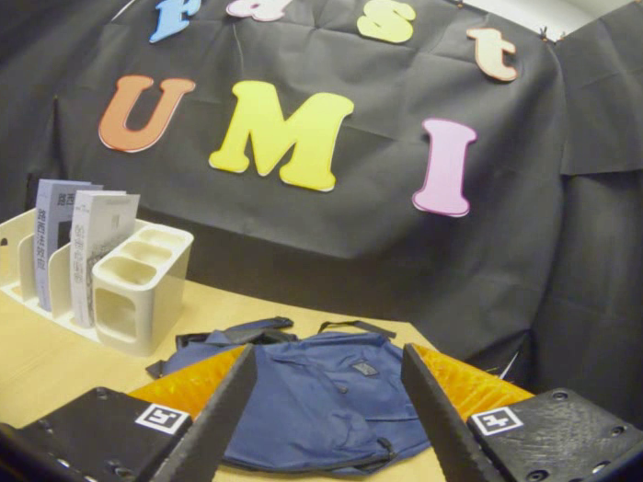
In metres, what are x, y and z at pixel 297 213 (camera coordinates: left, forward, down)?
(0.059, 0.756, -0.078)

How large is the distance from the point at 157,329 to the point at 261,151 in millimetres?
559

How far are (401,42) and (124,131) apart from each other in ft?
3.10

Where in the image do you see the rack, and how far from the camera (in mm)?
(130, 293), 355 mm

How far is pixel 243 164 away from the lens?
76.2 cm

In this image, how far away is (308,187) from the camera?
2.480 ft

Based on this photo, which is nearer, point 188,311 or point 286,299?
point 188,311

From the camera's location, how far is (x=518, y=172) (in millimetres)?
728

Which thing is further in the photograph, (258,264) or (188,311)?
(258,264)

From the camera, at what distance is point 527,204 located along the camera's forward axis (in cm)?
72.9

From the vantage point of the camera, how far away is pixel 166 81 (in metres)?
0.76

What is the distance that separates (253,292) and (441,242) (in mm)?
524

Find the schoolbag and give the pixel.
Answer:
(324, 403)

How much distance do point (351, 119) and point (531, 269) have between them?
0.71 m

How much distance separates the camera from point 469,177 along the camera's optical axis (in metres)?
0.71

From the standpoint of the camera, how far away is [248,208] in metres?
0.76

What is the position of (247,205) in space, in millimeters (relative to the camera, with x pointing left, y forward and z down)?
(189, 759, -104)

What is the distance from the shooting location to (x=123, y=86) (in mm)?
743

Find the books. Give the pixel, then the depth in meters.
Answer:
[97,242], 0.376 meters
